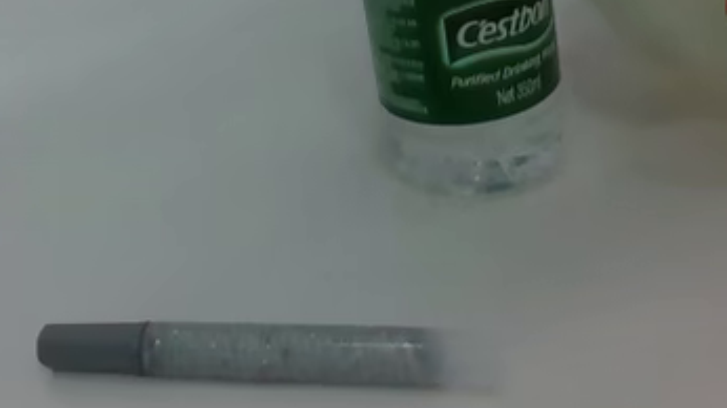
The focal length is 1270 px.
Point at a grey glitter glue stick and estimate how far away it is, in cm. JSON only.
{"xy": [227, 352], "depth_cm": 36.3}
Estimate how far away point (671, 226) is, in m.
0.385
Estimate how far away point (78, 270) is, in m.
0.424
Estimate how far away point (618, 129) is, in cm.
44.3
